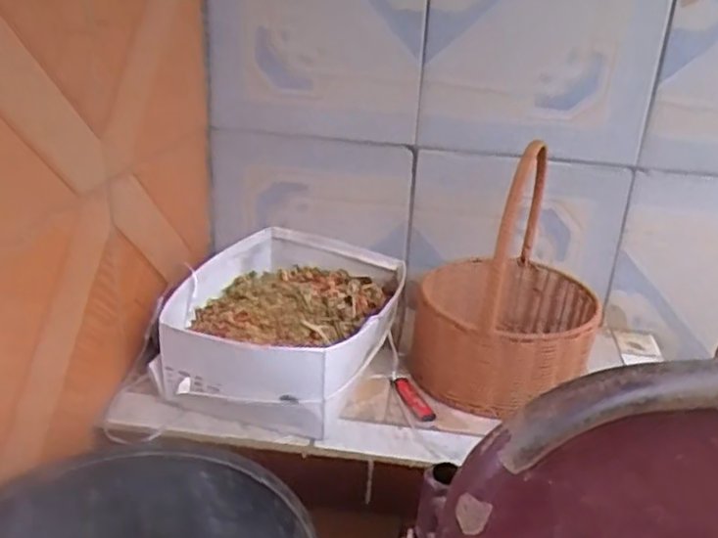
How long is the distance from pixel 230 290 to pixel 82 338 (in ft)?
0.746

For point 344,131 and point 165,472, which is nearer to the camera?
point 165,472

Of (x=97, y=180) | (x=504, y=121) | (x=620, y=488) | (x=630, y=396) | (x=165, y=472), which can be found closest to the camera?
(x=630, y=396)

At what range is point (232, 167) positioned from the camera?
3.379 ft

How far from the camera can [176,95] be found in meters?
0.734

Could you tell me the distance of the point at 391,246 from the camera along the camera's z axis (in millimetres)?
1068

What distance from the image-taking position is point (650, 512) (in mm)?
320

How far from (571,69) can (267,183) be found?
438mm

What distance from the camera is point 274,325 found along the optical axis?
0.859 m

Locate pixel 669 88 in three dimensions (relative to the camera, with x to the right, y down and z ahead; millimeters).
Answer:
(395, -230, 901)

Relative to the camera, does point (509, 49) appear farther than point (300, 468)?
Yes

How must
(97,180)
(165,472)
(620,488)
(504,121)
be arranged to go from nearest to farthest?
(620,488)
(165,472)
(97,180)
(504,121)

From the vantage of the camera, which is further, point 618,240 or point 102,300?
point 618,240

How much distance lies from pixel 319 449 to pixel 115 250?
0.314 meters

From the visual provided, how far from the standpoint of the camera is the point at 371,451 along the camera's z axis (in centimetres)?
76.3

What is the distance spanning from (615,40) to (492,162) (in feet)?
0.718

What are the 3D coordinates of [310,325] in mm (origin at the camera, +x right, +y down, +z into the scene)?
(-58, 67, 846)

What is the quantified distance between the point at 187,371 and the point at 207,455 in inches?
5.96

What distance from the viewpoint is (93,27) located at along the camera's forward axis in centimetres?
64.3

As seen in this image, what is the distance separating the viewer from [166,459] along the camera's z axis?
2.103 ft

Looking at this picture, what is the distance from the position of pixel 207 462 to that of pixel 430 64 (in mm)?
582

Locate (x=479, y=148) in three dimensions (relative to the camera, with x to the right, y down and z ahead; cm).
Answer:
(16.6, -16.7, 97.8)

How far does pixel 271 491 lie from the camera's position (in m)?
0.610
